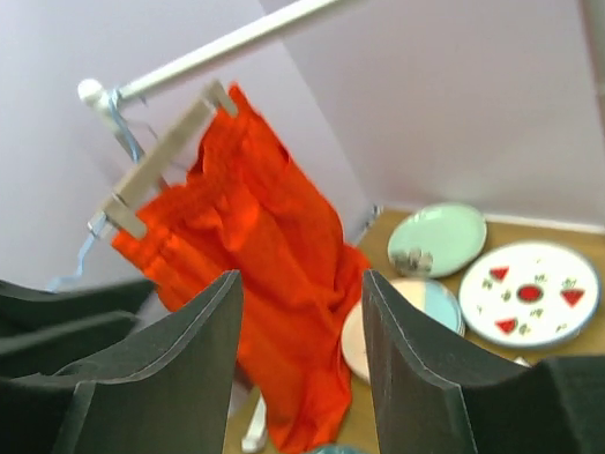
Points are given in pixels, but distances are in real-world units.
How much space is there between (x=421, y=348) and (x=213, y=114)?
61.2 centimetres

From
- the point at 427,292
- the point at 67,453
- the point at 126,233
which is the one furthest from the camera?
the point at 427,292

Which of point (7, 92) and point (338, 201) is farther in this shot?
point (338, 201)

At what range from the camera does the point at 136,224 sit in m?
0.528

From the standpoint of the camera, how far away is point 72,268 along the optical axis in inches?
26.14

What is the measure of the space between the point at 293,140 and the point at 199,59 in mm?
466

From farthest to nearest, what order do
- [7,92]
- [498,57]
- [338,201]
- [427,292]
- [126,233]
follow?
[338,201] → [427,292] → [498,57] → [7,92] → [126,233]

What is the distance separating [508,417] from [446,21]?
72.6 centimetres

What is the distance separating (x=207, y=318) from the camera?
10.5 cm

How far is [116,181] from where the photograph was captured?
693mm

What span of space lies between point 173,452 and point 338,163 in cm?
96.6

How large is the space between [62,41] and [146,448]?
27.56 inches

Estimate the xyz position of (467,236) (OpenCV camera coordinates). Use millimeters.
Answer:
(316, 18, 858)

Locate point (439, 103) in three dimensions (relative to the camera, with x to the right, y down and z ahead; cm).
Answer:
(23.8, -21.5, 77.5)

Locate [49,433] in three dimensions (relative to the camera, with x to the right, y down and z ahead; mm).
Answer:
(-28, 23, 51)

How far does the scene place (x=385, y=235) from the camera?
0.997 metres

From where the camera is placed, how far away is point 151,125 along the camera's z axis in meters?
0.713

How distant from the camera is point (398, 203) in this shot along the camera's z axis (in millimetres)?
1043

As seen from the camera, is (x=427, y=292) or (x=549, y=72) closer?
(x=549, y=72)

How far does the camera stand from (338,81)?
886 mm

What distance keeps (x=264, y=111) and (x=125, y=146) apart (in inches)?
14.29

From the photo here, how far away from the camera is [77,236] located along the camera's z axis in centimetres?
66.5

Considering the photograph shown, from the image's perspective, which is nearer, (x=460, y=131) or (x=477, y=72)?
(x=477, y=72)
